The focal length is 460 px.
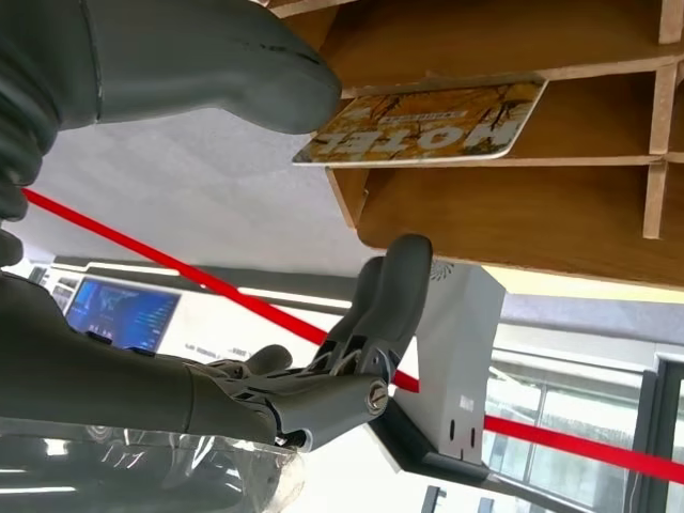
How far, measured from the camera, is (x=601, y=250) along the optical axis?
14.0cm

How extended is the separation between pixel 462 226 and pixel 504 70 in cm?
6.1

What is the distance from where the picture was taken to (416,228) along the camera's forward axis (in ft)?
0.57

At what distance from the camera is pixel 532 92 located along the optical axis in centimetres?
11.0

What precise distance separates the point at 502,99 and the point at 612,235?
60mm

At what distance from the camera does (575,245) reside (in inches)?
5.68

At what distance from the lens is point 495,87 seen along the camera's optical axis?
12.0cm

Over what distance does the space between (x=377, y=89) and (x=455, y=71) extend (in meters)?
0.02

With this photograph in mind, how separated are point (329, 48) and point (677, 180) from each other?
0.379 feet

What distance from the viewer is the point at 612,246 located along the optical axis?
139 millimetres

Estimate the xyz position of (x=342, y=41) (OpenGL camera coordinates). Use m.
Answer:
(0.000, 0.071, -0.153)

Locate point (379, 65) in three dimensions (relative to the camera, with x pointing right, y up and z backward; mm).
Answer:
(11, 57, -139)

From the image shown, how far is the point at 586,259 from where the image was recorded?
14.1 cm

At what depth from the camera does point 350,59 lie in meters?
0.15

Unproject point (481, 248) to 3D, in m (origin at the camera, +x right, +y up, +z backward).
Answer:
(0.048, 0.003, -0.159)

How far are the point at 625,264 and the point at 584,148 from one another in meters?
0.04

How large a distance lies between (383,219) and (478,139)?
82mm

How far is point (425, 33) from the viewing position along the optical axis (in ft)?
0.45
